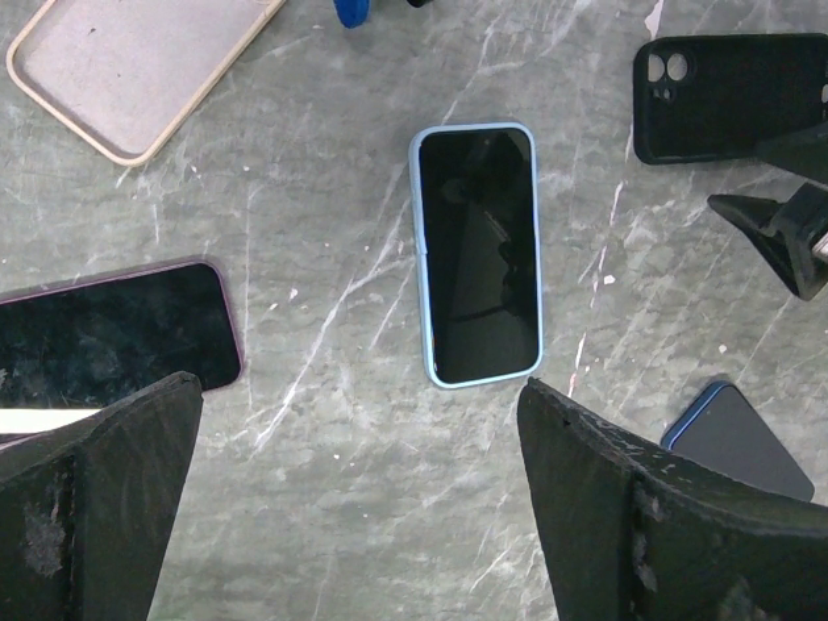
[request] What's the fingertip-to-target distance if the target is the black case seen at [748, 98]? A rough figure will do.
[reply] ~372 mm.
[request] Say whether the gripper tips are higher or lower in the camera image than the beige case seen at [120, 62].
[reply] Lower.
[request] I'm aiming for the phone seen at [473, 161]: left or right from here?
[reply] Right.
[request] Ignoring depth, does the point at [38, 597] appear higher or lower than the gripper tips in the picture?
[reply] Lower.
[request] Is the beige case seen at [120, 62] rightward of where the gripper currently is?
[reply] No.
